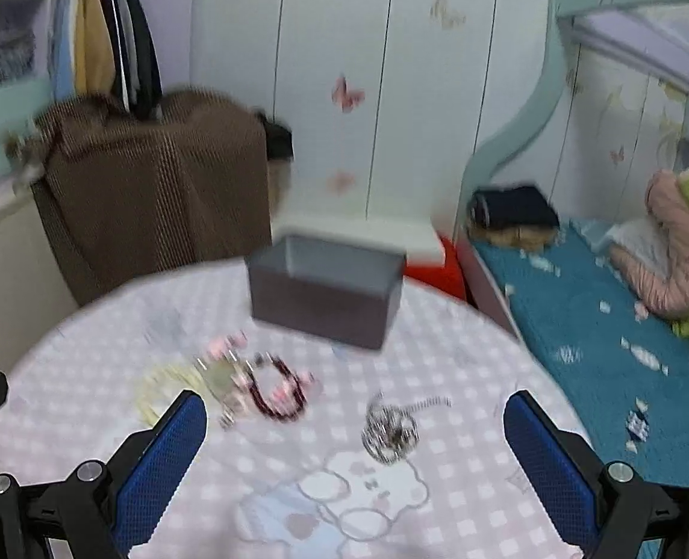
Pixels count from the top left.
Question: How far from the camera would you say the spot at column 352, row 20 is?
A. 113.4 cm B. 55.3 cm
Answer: A.

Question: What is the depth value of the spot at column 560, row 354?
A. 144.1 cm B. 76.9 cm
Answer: B.

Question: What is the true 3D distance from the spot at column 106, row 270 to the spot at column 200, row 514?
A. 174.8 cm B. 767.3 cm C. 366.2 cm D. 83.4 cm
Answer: D.

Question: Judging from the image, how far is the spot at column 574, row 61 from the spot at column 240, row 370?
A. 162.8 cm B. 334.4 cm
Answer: A.

